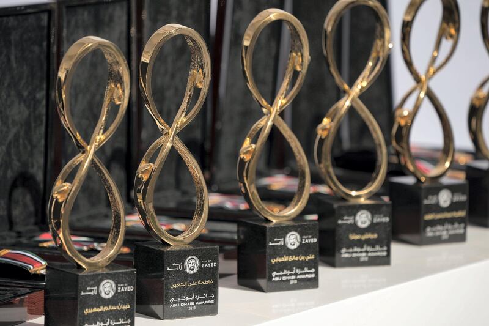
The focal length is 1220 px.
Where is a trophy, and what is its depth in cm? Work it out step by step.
Location: (183, 256)
Edge pixels: (173, 24), (175, 317)
Span in the image = √((175 − 173)² + (317 − 24)²) = 293 px
Actual span ≈ 29.6 cm
Distance from the camera = focal length × actual span / span in the image = 1220 × 29.6 / 293 = 123.2 cm
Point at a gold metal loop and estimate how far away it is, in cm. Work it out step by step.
Location: (88, 151)
Edge pixels: (83, 267), (96, 38)
Span in the image = √((96 − 83)² + (267 − 38)²) = 229 px
Actual span ≈ 22.0 cm
Distance from the camera = focal length × actual span / span in the image = 1220 × 22.0 / 229 = 117.2 cm
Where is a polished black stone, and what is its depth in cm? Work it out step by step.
Location: (176, 279)
Edge pixels: (137, 276), (218, 284)
Span in the image = √((218 − 137)² + (284 − 276)²) = 81 px
Actual span ≈ 8.2 cm
Distance from the camera = focal length × actual span / span in the image = 1220 × 8.2 / 81 = 123.5 cm
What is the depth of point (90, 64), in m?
1.510
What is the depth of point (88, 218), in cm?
152.9
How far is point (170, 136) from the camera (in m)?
1.242
